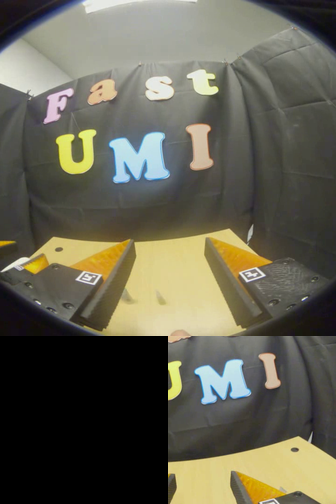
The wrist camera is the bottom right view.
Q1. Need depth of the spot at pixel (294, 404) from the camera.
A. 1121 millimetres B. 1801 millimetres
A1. A

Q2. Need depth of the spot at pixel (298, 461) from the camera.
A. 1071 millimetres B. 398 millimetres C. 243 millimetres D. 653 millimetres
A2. D

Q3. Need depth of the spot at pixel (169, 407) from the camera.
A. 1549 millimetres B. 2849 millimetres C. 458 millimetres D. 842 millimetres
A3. D

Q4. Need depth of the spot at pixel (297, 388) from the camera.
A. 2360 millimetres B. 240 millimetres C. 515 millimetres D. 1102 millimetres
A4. D

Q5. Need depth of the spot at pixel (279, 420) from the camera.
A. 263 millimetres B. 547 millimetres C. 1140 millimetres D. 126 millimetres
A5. C

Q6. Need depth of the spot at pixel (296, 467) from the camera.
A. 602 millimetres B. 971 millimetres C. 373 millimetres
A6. A

